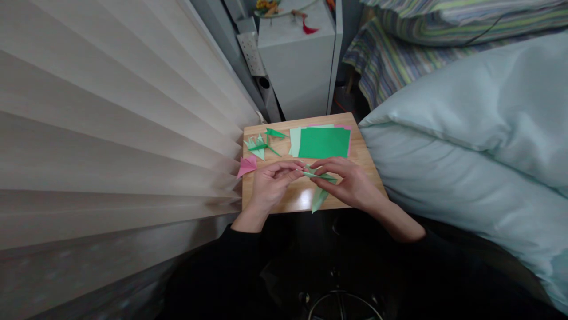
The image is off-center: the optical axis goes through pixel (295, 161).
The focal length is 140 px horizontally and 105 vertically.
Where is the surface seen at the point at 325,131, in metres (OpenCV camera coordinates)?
(0.103, -0.136, 0.476)

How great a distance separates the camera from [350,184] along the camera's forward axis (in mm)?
215

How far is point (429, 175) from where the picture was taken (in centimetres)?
32.5

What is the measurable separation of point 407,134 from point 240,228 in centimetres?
47.1

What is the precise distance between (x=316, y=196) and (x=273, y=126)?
0.390 metres

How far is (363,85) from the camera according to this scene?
0.697 meters

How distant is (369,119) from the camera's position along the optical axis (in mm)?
422

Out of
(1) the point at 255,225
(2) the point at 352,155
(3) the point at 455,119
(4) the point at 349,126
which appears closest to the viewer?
(1) the point at 255,225

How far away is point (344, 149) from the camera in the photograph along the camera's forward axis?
0.438m

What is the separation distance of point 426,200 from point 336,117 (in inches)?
15.65

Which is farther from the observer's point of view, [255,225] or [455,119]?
[455,119]

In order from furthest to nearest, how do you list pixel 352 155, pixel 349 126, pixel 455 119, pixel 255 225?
1. pixel 349 126
2. pixel 352 155
3. pixel 455 119
4. pixel 255 225

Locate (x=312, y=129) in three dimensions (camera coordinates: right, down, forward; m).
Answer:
(0.063, -0.148, 0.488)

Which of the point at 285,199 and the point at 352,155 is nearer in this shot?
the point at 285,199

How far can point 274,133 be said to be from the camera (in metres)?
0.468

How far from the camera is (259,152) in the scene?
0.472 meters

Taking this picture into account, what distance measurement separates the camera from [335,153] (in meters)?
0.434

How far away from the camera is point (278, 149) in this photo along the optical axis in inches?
18.61

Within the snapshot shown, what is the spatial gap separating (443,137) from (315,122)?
33.6 centimetres

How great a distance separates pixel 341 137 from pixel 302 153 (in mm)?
145

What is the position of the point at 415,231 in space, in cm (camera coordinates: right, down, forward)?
(16.3, 12.6, 19.1)

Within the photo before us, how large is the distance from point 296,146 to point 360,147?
0.203 m
